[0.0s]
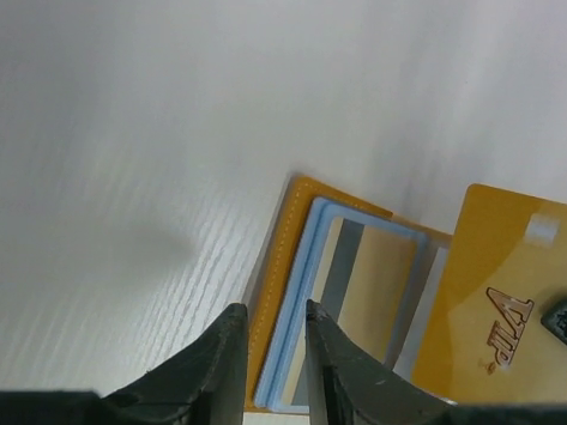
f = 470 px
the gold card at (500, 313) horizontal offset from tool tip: 3.2 inches to the right
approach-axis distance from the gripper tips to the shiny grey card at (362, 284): 1.9 inches
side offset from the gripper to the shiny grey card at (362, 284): 1.6 inches to the right
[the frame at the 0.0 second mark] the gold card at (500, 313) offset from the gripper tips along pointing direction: 0.4 inches
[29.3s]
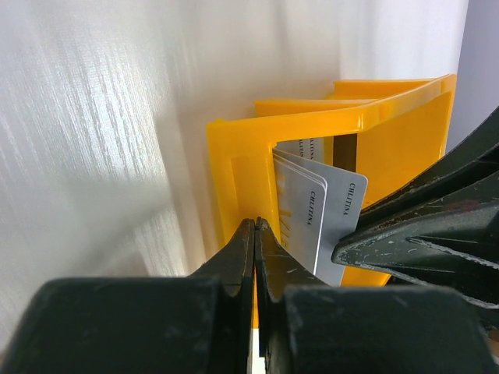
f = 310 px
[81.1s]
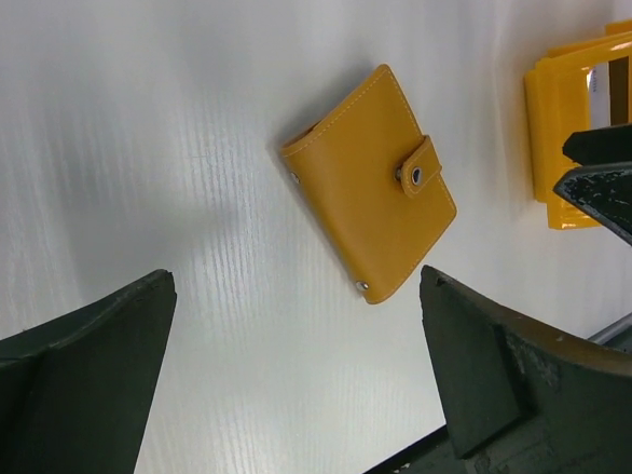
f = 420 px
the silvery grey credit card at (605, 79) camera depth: 12.6 inches
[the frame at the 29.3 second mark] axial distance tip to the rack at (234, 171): 0.6 inches
